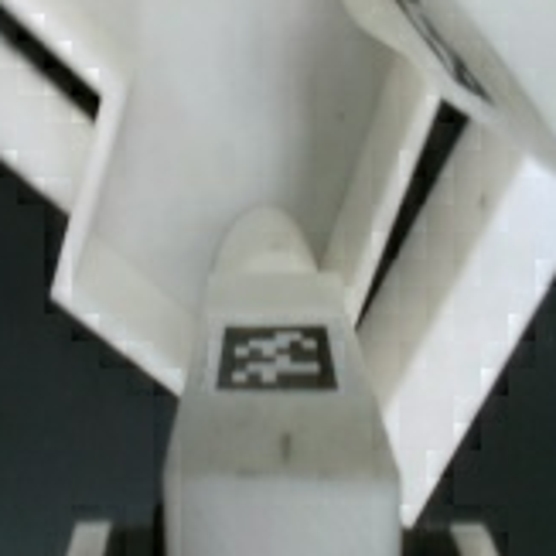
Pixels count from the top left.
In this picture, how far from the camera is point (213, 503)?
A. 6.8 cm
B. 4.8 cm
A
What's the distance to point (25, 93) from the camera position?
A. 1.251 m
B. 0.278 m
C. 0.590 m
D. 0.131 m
D
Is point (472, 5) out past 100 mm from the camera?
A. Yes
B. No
B
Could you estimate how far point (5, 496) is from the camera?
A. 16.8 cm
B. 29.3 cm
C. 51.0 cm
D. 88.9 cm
A
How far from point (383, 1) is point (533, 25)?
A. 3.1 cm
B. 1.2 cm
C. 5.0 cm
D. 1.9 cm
C
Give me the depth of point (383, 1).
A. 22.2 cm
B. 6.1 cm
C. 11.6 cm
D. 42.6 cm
C
